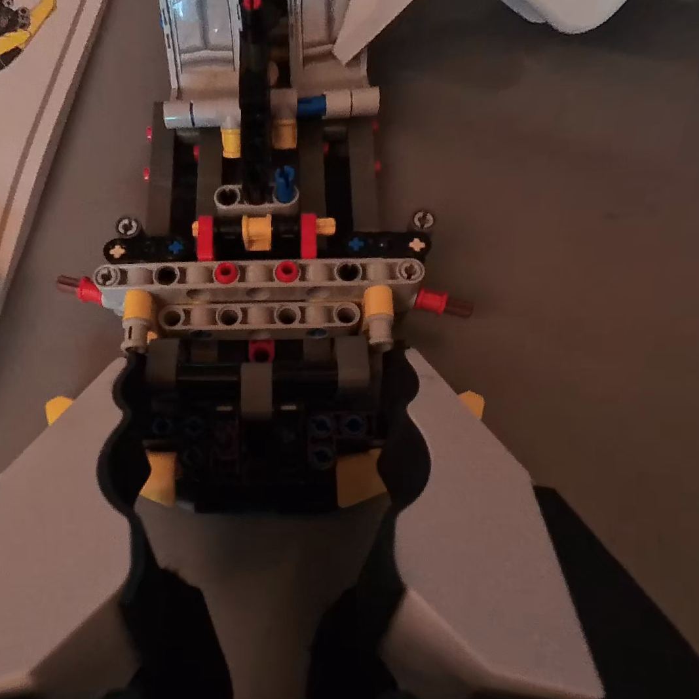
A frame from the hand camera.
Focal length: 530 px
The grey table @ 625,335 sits 174mm from the camera.
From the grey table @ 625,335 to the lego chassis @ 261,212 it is 113mm.
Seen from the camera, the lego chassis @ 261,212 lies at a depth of 149mm.
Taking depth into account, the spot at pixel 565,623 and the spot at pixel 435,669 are 19mm apart.
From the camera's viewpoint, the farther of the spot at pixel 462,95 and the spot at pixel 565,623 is the spot at pixel 462,95.
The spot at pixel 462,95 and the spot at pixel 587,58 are 45mm apart.
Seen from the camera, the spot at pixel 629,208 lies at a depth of 191mm.
